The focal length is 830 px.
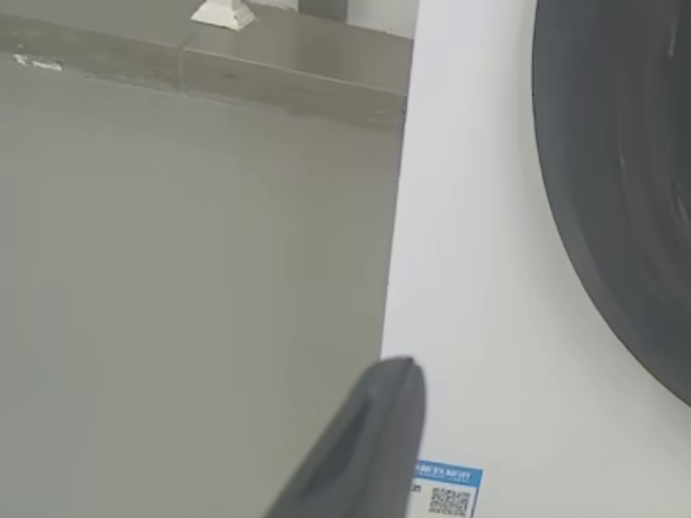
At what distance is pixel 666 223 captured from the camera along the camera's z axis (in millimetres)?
393

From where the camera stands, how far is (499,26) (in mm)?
381

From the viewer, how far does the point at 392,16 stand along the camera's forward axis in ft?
3.978

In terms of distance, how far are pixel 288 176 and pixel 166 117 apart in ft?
0.648

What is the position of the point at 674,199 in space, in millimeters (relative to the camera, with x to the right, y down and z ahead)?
(159, -28, 389)

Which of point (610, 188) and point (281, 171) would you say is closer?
point (610, 188)

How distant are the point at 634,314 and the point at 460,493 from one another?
0.199 meters

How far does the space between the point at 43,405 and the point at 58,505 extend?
106 mm

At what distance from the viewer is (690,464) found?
0.506 metres

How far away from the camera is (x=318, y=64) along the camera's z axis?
1126 millimetres

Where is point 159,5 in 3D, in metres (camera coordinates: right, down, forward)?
(-0.256, -0.364, 1.312)

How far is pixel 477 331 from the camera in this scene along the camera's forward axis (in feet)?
1.568

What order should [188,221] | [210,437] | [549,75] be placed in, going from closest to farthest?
1. [549,75]
2. [210,437]
3. [188,221]

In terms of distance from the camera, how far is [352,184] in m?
1.036

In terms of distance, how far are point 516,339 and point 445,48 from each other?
17.5 cm

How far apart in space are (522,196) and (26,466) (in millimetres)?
458

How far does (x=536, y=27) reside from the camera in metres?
0.358

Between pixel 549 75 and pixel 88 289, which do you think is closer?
pixel 549 75

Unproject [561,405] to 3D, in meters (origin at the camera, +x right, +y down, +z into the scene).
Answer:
(0.128, 0.091, 0.497)

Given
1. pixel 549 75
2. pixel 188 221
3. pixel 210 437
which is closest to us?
pixel 549 75

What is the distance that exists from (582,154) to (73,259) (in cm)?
65.6

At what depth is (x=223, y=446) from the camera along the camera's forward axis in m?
0.723

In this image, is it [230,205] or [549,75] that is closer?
[549,75]
